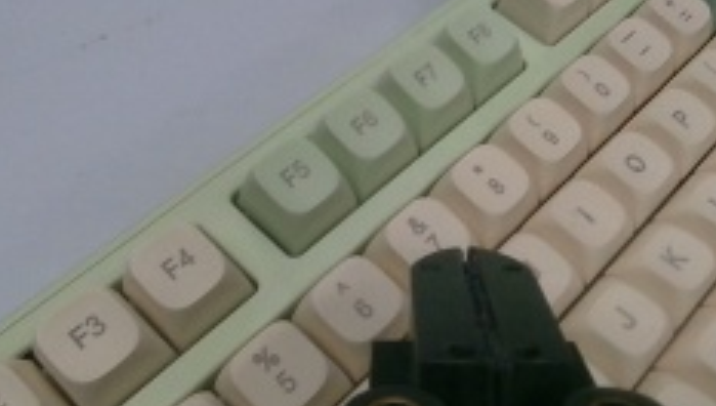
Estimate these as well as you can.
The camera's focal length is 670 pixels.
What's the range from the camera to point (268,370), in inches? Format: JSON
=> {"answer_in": 4.4}
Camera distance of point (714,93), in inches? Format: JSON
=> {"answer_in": 6.1}
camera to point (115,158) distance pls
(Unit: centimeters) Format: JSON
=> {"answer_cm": 18.7}
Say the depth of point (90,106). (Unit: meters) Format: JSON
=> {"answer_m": 0.198}
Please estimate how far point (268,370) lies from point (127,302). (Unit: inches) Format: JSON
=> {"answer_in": 1.1}
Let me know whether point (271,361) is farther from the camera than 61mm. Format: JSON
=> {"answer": true}
